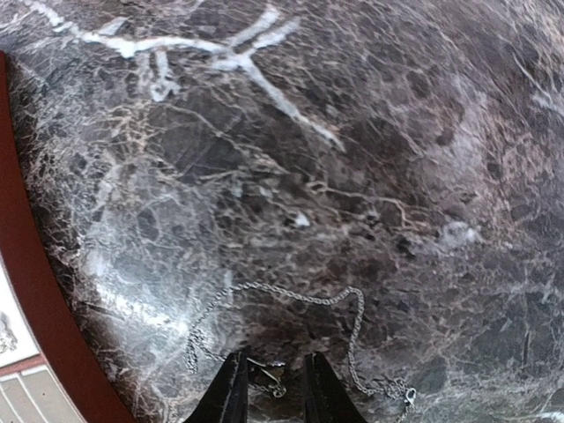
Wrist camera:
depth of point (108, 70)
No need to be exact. It's about 0.10 metres away.
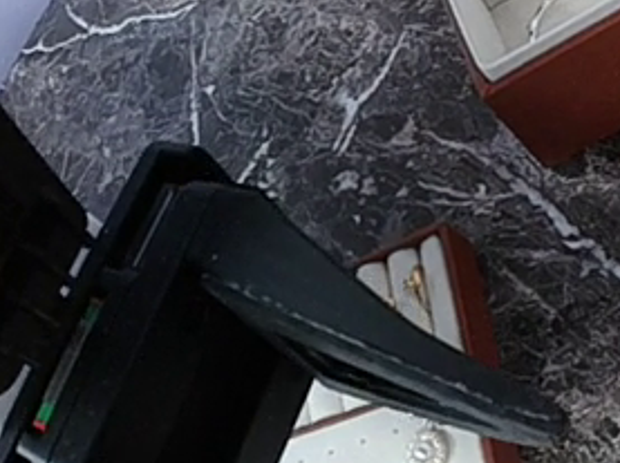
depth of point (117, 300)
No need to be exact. It's about 0.15 metres away.
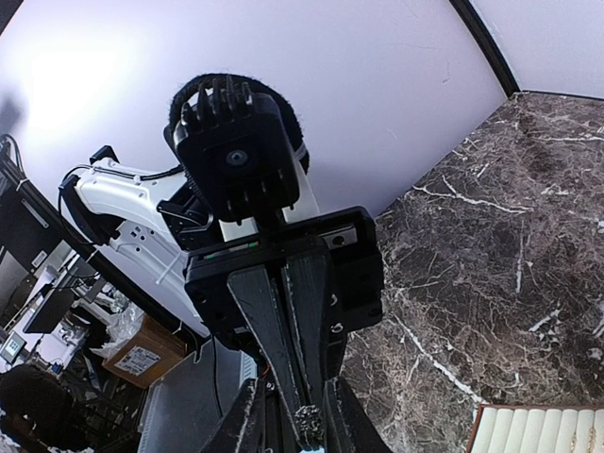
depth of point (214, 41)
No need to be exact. It's about 0.54 metres away.
